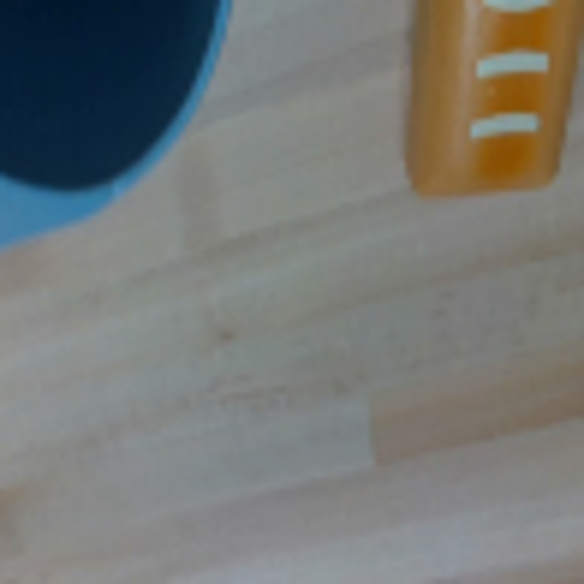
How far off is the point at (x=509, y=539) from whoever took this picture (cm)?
36.7
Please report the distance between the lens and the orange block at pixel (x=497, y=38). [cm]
21.5
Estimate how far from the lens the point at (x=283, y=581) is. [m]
0.369
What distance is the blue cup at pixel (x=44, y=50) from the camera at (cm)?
15.3
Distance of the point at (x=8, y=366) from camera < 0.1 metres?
no
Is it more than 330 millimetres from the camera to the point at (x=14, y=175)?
no
